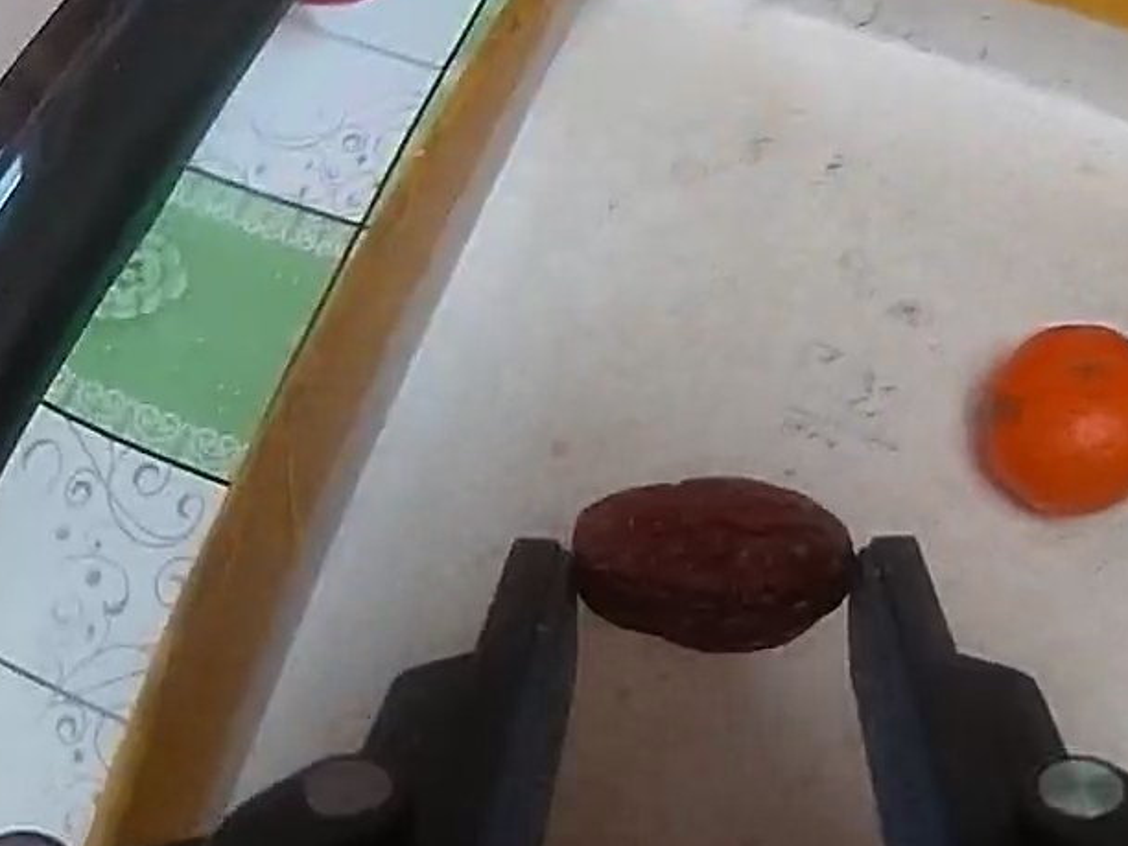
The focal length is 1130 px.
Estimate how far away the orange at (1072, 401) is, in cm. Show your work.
Physical size ≈ 3.4 cm
Edges: (1072, 325), (1072, 515)
Size in the image = 515 - 325 = 190 px
Distance from the camera = focal length × physical size / size in the image = 1130 × 3.4 / 190 = 20.2 cm
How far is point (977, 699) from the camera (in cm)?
8.7
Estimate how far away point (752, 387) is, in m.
0.208
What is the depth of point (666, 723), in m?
0.169
